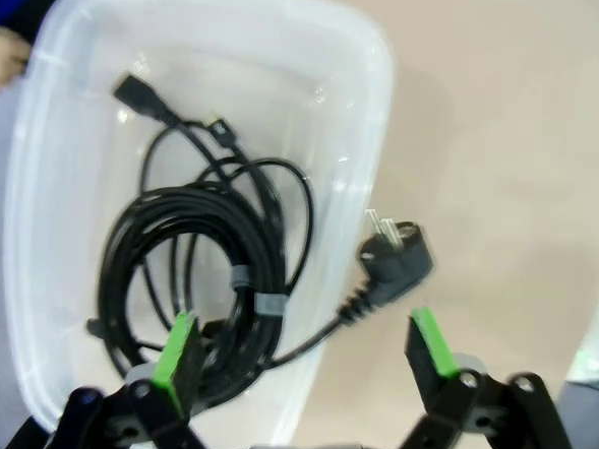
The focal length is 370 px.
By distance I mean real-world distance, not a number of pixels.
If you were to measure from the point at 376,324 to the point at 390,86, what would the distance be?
0.739 feet

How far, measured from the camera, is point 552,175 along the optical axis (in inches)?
11.97

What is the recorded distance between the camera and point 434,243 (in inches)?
12.40

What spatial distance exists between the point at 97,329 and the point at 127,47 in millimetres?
241

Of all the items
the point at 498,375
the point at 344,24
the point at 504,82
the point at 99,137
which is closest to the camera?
the point at 344,24

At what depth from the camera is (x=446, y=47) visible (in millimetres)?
277

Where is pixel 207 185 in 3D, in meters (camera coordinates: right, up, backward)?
(-0.056, 0.024, -0.218)

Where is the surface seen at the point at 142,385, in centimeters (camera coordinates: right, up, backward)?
(-4.6, -4.7, -9.5)

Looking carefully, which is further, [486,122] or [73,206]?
[486,122]

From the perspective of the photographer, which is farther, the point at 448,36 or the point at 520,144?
the point at 520,144

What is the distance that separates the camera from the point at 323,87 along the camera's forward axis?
0.275 m

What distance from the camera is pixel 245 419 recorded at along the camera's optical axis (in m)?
0.350

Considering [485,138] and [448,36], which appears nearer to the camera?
[448,36]

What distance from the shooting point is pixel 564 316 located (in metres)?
0.339

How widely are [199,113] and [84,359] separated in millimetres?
244

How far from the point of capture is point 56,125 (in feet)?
0.656

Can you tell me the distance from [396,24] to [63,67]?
25.6 centimetres

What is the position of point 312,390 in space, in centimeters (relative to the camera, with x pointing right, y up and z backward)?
(1.3, -16.6, -34.4)

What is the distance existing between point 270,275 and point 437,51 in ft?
0.773

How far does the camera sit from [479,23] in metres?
0.271

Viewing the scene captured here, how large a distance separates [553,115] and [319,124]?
235 mm

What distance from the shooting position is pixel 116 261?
0.736 ft

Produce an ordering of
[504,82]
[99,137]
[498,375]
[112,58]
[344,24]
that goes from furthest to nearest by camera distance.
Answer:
[498,375] > [504,82] > [99,137] > [112,58] > [344,24]
